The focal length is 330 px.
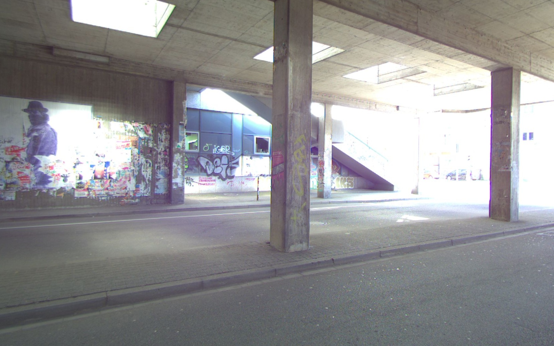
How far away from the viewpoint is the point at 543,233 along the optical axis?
7.37 meters

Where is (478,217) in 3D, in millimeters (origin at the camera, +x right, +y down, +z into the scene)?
(5528, 1159, 8923)

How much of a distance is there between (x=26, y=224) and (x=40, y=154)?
11.1 feet

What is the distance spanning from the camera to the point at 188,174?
16307 millimetres

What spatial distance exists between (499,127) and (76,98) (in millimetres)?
12931

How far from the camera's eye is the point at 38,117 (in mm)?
10459

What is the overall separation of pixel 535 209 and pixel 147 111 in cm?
1379

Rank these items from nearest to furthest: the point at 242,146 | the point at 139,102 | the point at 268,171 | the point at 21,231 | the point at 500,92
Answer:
1. the point at 268,171
2. the point at 21,231
3. the point at 500,92
4. the point at 139,102
5. the point at 242,146

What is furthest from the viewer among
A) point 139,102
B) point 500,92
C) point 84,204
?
point 139,102

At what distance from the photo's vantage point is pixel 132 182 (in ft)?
39.0

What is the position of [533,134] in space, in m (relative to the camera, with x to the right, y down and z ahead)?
(32.94, -4.80, 41.32)

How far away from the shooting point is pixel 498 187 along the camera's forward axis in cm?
896

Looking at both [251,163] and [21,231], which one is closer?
[21,231]

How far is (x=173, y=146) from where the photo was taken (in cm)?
1236

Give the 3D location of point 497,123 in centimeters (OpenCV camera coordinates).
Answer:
(612, -133, 896)

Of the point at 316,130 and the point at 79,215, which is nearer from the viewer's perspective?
the point at 79,215

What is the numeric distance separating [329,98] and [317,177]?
3.76 metres

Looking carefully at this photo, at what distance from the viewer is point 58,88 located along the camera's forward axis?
10.7 meters

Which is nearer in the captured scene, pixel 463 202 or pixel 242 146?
pixel 463 202

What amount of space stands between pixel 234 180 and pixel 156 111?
637cm

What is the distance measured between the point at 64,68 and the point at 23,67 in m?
1.06

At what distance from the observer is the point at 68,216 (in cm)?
957

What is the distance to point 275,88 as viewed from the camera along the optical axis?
5.44 m
